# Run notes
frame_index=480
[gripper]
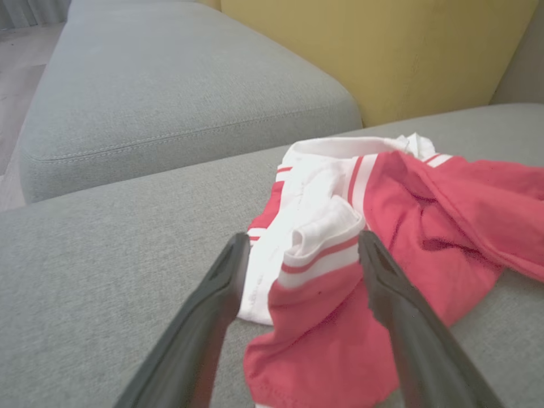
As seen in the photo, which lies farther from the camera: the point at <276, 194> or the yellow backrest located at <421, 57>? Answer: the yellow backrest located at <421, 57>
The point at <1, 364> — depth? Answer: about 14.0 cm
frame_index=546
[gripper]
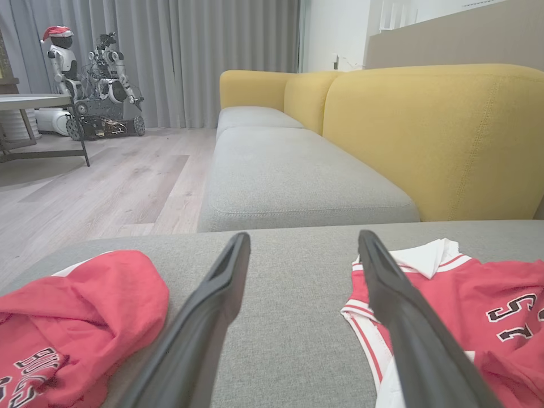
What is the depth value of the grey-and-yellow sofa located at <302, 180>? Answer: about 72.6 cm
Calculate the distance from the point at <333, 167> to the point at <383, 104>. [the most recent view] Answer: about 33.2 cm
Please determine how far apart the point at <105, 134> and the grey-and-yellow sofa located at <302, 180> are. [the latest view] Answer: about 285.6 cm
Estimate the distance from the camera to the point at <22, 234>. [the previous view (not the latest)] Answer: about 21.8 cm
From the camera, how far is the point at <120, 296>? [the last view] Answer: about 24.7 cm
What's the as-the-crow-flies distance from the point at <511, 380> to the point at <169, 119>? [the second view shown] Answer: about 387.3 cm
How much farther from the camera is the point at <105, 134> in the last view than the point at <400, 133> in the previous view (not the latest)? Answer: 259.7 cm
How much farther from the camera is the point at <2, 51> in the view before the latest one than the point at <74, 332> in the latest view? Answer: 178.2 cm
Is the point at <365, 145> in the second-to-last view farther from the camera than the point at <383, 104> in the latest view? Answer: no
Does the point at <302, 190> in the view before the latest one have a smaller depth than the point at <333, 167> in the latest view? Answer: yes
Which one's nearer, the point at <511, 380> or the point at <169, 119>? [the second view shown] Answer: the point at <511, 380>
